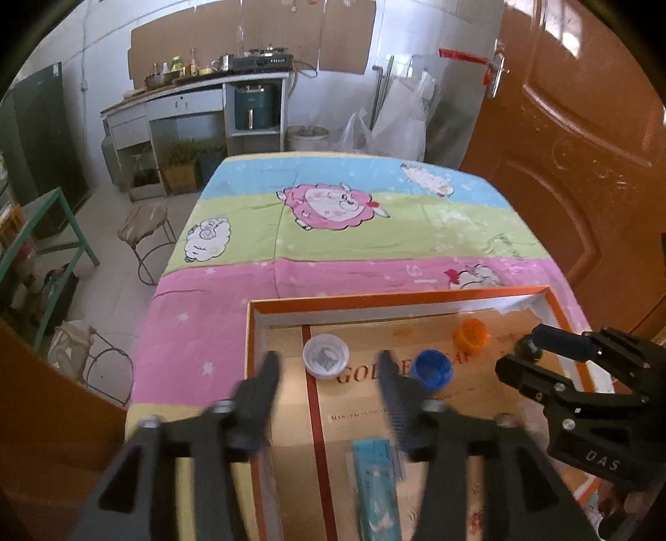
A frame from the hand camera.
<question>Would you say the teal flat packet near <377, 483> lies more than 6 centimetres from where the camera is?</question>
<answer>Yes.</answer>
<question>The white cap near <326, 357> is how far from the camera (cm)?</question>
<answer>16.7 centimetres.</answer>
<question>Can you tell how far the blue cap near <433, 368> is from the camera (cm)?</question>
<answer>16.7 centimetres.</answer>
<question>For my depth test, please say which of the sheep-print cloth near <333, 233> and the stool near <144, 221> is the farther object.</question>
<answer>The stool.</answer>
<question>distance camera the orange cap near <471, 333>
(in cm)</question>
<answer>19.1 centimetres.</answer>
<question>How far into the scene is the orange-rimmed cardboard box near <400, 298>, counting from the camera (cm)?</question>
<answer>18.0 centimetres.</answer>
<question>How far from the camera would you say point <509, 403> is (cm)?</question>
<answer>15.5 centimetres.</answer>
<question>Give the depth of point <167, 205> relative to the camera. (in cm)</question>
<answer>134.0 centimetres.</answer>
